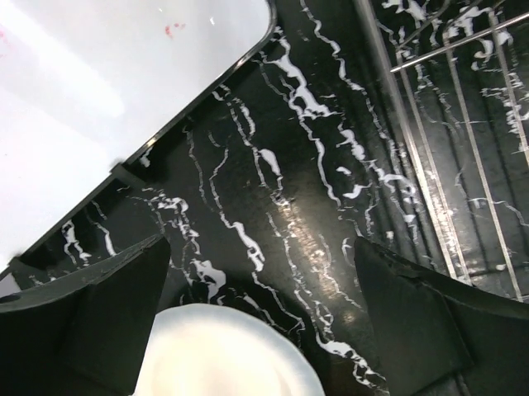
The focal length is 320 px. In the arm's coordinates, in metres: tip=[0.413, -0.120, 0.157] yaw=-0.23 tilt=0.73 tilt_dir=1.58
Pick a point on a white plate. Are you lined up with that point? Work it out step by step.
White plate: pixel (207, 350)
Spot straight below the gripper: (297, 198)
Gap right in the image ≈ -0.087 m
Gap up in the image ≈ -0.160 m
Image right, in the arm's axes = (cos(yaw), sin(yaw)) = (cos(-0.23), sin(-0.23)) = (0.974, -0.228)
Image up, in the arm's axes = (-sin(yaw), cos(yaw)) = (0.228, 0.974)
Move = gap right × image right + gap up × image up = -0.087 × (0.974, -0.228) + (-0.160) × (0.228, 0.974) = (-0.121, -0.136) m
Target = tip + move = (0.413, -0.120) + (-0.121, -0.136) = (0.292, -0.256) m
Distance to move = √((-0.121)² + (-0.136)²) = 0.182 m
Lined up (within 0.02 m)? 0.182 ≥ 0.02, so no
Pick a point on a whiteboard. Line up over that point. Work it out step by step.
Whiteboard: pixel (97, 73)
Spot straight below the gripper: (297, 198)
Gap right in the image ≈ -0.147 m
Gap up in the image ≈ 0.099 m
Image right, in the arm's axes = (cos(yaw), sin(yaw)) = (cos(-0.23), sin(-0.23)) = (0.974, -0.228)
Image up, in the arm's axes = (-sin(yaw), cos(yaw)) = (0.228, 0.974)
Move = gap right × image right + gap up × image up = -0.147 × (0.974, -0.228) + 0.099 × (0.228, 0.974) = (-0.121, 0.130) m
Target = tip + move = (0.413, -0.120) + (-0.121, 0.130) = (0.292, 0.010) m
Distance to move = √((-0.121)² + 0.130²) = 0.178 m
Lined up already (within 0.02 m)? 0.178 ≥ 0.02, so no
